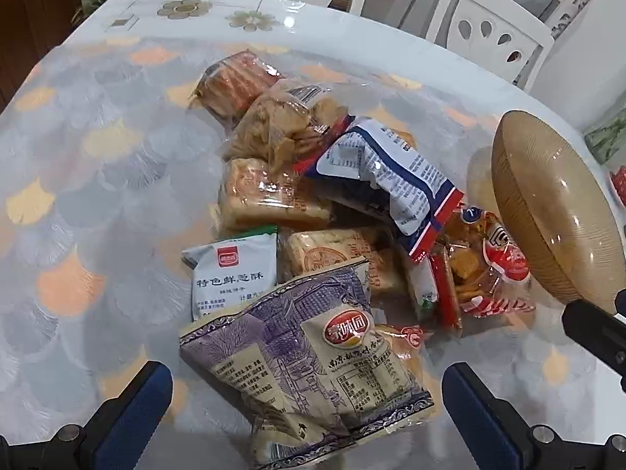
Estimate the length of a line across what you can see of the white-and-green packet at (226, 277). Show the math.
Physical size ≈ 5.4 cm
Endpoints: (191, 284), (276, 268)
Size in pixels = sqrt((276 - 191)^2 + (284 - 268)^2) = 86 px
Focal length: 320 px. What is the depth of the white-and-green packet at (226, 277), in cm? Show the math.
Distance = focal length * physical size / size in pixels = 320 * 5.4 / 86 = 20.1 cm
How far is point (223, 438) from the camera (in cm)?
17.5
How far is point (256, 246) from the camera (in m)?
0.203
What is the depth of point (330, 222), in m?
0.219
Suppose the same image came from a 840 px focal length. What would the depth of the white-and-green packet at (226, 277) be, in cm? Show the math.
Distance = focal length * physical size / size in pixels = 840 * 5.4 / 86 = 52.7 cm
